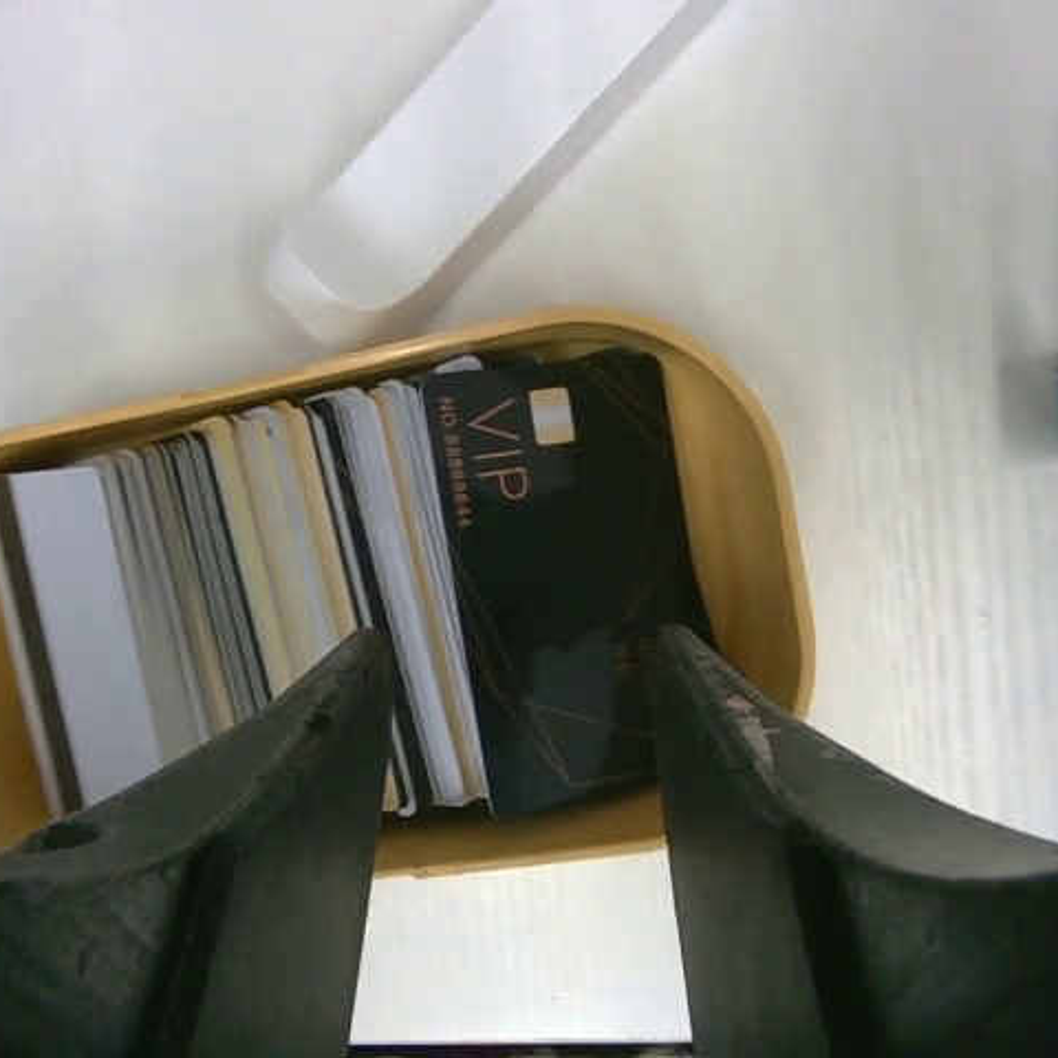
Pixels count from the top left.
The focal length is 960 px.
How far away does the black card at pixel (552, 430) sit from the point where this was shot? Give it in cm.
about 18.6 cm
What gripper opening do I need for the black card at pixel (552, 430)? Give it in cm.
about 4.9 cm
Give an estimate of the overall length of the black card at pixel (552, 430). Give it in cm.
about 8.5 cm
